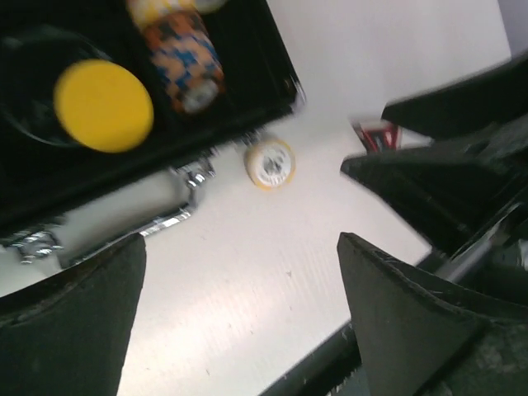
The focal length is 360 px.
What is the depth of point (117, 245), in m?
0.127
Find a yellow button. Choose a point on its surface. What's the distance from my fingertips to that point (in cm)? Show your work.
Where the fingertips would meet: at (242, 241), depth ≈ 14.9 cm
Yellow button: at (104, 110), depth ≈ 19.5 cm
Forward = object depth − fingertip depth = 19.5 − 14.9 = 4.6 cm
Right of the fingertips ≈ -7.7 cm
Down from the fingertips ≈ -6.6 cm
Distance = √(forward² + right² + down²) = √(4.6² + (-7.7)² + (-6.6)²) = 11.1 cm
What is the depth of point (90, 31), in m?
0.203
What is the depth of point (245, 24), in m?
0.258
